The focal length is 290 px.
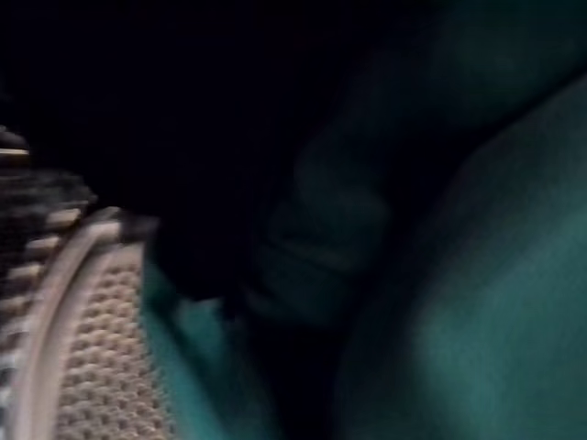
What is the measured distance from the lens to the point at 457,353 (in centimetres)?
6.3

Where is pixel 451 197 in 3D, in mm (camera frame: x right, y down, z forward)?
(42, -9, 71)

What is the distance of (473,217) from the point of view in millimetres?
67

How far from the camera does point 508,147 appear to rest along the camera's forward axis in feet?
0.217

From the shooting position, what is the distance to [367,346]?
7.6cm

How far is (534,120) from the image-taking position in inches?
2.51

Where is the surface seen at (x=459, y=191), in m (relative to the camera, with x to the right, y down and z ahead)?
(0.044, -0.010, 0.070)

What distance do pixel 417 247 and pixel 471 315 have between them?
19 millimetres

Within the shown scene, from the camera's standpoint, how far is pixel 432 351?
0.065 meters

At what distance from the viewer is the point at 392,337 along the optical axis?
0.070m

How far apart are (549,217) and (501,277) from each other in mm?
16

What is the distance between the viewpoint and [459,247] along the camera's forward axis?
0.218 feet

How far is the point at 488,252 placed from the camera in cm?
6.4

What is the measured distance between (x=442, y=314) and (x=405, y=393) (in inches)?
0.79

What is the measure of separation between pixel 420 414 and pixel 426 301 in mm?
25

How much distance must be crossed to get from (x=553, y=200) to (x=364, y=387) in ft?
0.197

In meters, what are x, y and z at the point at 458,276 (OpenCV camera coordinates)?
(0.040, 0.010, 0.065)
